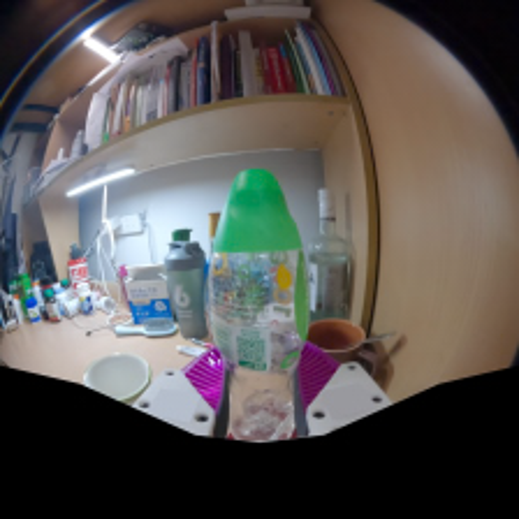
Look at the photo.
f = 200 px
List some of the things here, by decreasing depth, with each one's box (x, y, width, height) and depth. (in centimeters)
- white power socket: [118, 213, 26, 23], 68.3 cm
- gray shaker bottle: [165, 229, 44, 109], 38.4 cm
- clear glass bottle: [308, 188, 44, 134], 34.6 cm
- brown ceramic mug: [308, 317, 70, 58], 30.8 cm
- white bowl: [83, 352, 68, 49], 19.0 cm

